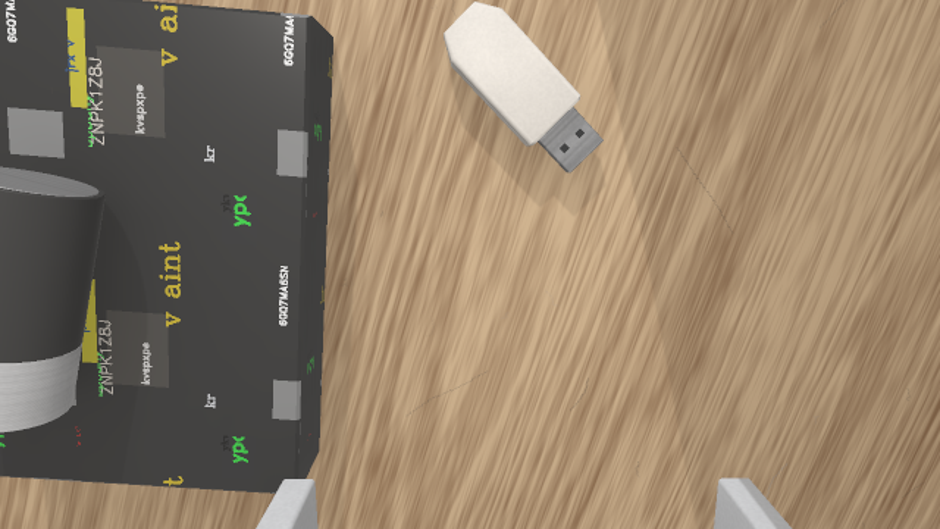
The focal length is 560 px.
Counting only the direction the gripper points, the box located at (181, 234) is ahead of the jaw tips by 19 millimetres.
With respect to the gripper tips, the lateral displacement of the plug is 2 millimetres right.
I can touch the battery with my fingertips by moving 94 millimetres left, 50 millimetres up and 2 millimetres back.
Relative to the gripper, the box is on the left.
